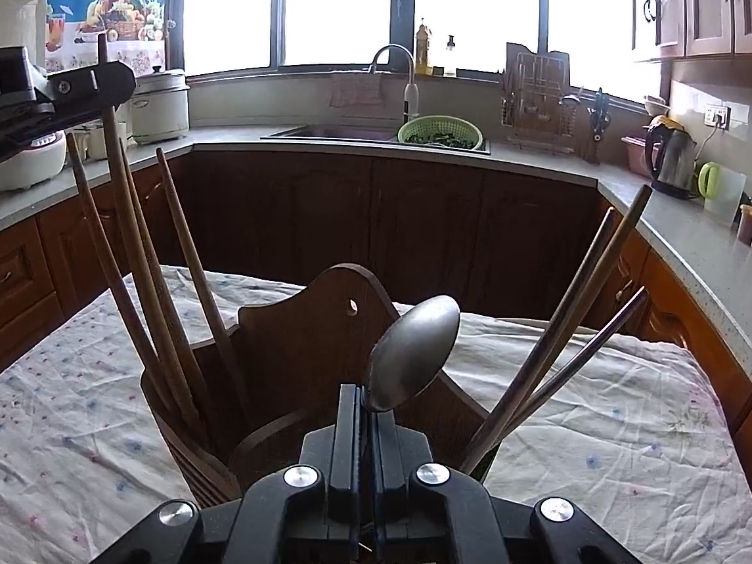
Operator: Identify whichever of the metal spoon at 410,354 and the slatted wooden holder at 311,343 lies farther from the camera. Answer in a sentence.
Robot: I'd go with the slatted wooden holder.
Operator: need width of the metal spoon at 410,354
Answer in a sentence.
Robot: It measures about 1.8 cm.
Operator: Length of the straight line joining the thin stick at 224,345 and the slatted wooden holder at 311,343? Answer in a sentence.
Robot: I get 5.1 cm.
Operator: How far from the camera would you say the thin stick at 224,345 is? Tell me briefly.
Robot: Looks like 19.6 cm.
Operator: What is the real-world size of the metal spoon at 410,354 at its longest? Tell me briefly.
Robot: Maybe 4.1 cm.
